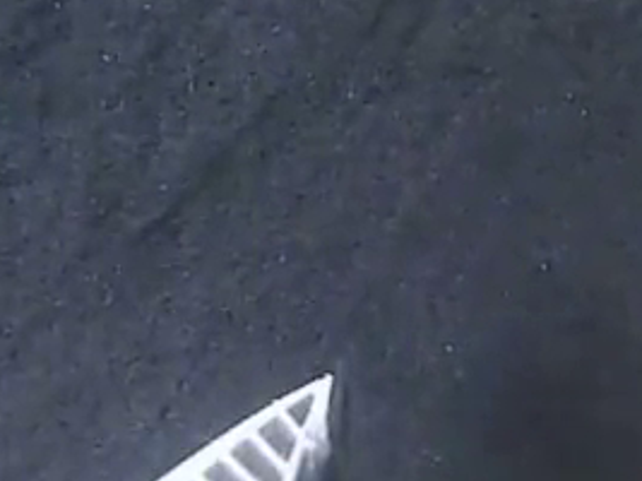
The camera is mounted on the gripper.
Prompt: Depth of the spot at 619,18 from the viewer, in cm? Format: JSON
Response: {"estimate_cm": 20.5}

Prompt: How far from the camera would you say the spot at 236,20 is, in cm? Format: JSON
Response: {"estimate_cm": 20.3}

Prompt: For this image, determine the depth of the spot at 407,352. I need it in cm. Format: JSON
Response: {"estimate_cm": 19.7}

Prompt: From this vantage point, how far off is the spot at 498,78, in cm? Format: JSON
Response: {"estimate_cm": 20.3}

